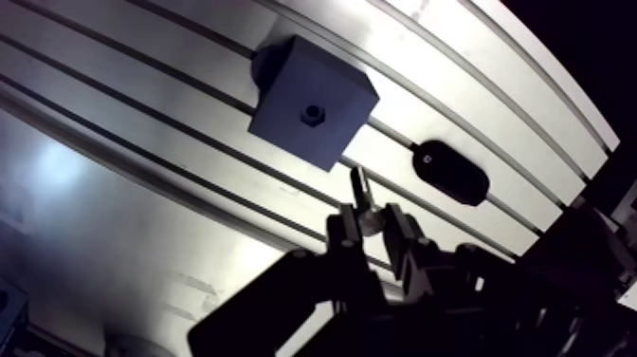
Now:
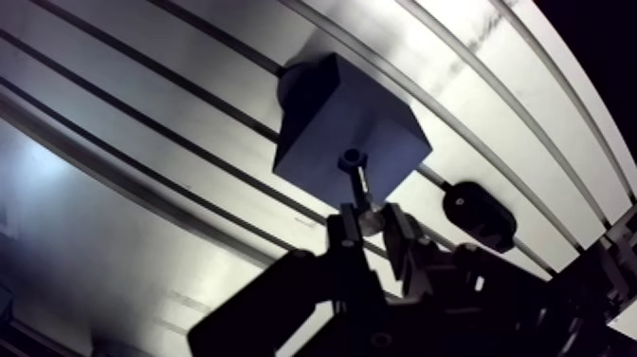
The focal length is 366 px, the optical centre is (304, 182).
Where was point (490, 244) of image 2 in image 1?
[463, 200]
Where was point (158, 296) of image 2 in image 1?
[163, 279]
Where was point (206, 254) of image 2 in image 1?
[203, 230]
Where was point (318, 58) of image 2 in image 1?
[282, 40]
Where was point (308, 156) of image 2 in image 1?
[275, 114]
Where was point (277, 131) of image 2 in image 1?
[254, 106]
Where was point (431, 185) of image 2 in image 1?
[399, 146]
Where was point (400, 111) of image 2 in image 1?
[353, 74]
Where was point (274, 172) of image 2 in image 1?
[249, 131]
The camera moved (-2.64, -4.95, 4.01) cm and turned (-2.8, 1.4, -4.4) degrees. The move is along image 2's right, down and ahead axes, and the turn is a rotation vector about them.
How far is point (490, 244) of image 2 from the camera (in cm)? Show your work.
Same point in image 1: (463, 200)
Lens distortion: too large to triangulate
Depth: about 32.8 cm
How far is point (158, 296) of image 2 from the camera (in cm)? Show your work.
Same point in image 1: (163, 279)
Lens distortion: too large to triangulate
Depth: about 41.8 cm
